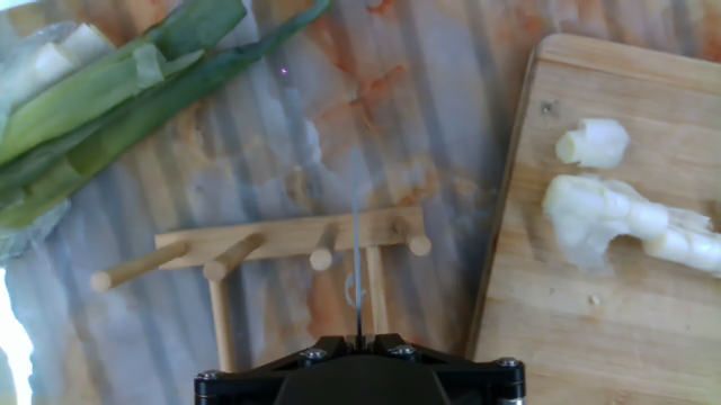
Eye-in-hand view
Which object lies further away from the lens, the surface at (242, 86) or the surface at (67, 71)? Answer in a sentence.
The surface at (242, 86) lies farther out.
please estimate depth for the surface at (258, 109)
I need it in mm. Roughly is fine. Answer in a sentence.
It's about 308 millimetres away.
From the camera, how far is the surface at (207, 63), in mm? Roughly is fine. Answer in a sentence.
The depth is 289 millimetres.
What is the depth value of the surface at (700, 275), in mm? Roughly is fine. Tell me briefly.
304 millimetres, roughly.
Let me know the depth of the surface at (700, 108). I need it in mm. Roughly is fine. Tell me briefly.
296 millimetres.
